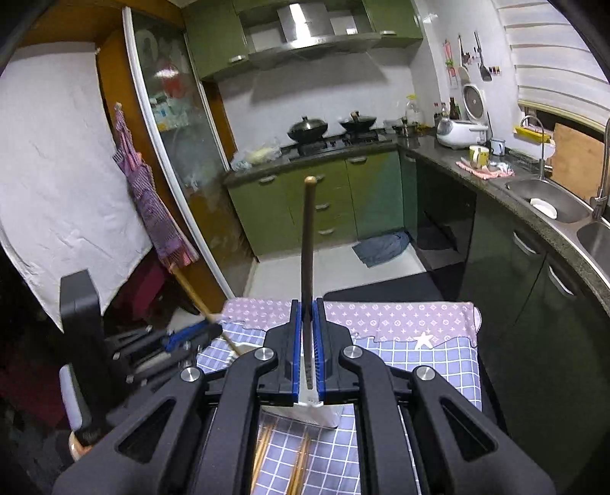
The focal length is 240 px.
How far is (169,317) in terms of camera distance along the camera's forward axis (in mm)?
1706

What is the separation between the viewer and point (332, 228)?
185.0 cm

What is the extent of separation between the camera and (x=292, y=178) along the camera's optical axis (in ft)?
5.276

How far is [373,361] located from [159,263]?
1618 mm

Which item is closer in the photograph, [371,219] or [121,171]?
[121,171]

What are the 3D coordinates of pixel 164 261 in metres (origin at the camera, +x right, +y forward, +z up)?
(-0.855, 1.267, -0.060)

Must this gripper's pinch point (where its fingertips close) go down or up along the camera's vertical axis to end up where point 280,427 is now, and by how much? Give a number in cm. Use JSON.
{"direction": "down", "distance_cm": 26.8}

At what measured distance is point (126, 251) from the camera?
3.198 feet

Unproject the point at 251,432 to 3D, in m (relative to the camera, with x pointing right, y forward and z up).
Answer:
(-0.014, 0.050, -0.050)

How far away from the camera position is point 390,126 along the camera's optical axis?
1678 millimetres

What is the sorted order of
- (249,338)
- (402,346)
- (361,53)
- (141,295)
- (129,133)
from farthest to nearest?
(361,53) > (141,295) > (129,133) > (249,338) > (402,346)

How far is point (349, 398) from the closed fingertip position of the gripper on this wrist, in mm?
65

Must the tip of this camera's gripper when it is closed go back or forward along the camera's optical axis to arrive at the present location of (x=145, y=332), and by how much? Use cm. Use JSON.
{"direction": "forward", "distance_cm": 5.7}

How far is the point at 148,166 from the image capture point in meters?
1.002

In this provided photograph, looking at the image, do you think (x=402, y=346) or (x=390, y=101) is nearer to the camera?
(x=402, y=346)

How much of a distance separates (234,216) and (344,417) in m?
1.683

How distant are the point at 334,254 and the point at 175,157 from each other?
1.385 metres

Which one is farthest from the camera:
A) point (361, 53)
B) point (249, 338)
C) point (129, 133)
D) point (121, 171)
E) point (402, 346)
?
point (361, 53)

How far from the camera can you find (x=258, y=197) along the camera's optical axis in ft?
5.544

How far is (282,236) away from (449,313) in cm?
158.4

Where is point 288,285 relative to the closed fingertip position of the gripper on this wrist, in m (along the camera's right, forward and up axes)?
(-0.108, 1.611, -0.215)

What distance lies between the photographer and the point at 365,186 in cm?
163.0

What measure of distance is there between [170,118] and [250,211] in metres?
0.930

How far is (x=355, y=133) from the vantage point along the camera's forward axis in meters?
1.624

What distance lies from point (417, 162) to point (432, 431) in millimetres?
1441

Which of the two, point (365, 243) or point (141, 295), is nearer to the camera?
point (141, 295)

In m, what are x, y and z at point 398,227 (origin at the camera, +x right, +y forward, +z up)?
(0.791, 1.834, 0.203)
